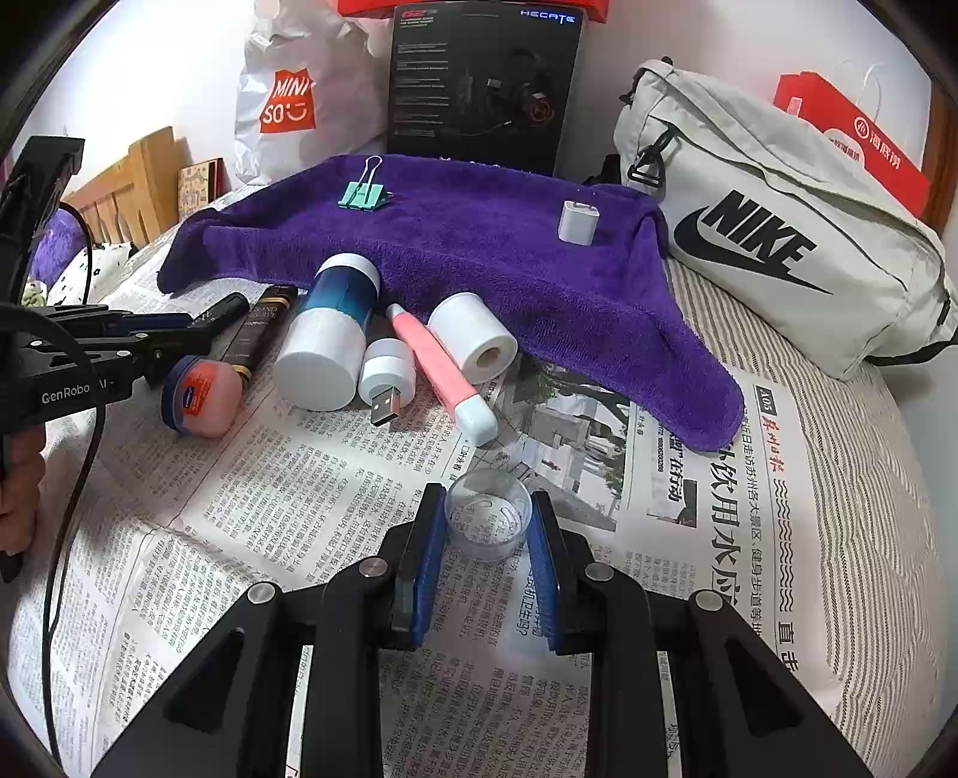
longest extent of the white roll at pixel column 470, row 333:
4.1 centimetres
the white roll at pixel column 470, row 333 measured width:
2.5 centimetres
